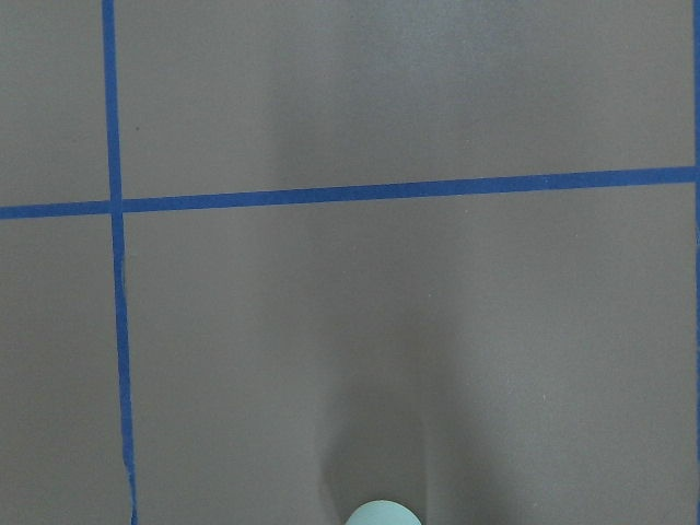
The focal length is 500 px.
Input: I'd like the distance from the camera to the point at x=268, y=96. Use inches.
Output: 14.2 inches
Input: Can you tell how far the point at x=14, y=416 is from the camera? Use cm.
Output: 41.0 centimeters
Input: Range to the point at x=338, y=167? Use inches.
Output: 13.9 inches
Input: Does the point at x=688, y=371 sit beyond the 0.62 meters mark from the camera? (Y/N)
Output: N
